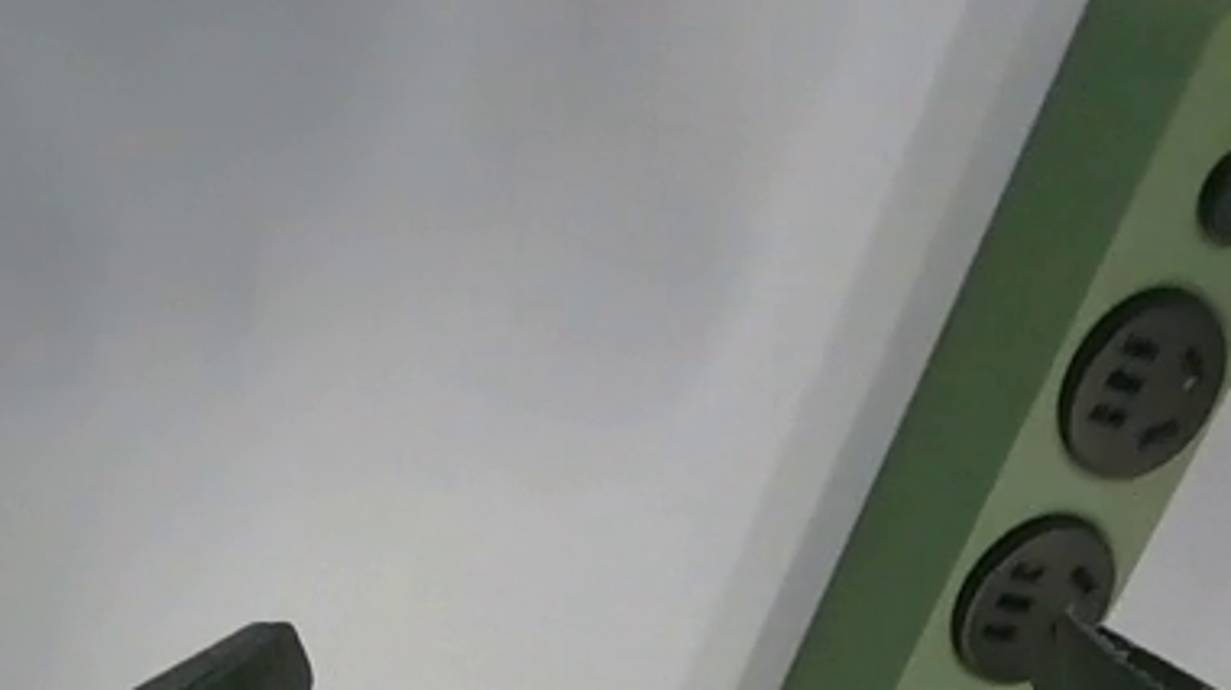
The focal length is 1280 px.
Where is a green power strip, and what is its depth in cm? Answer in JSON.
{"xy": [1203, 118], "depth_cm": 20.3}
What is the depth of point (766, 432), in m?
0.226
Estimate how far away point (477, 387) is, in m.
0.198
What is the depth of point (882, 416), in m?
0.235
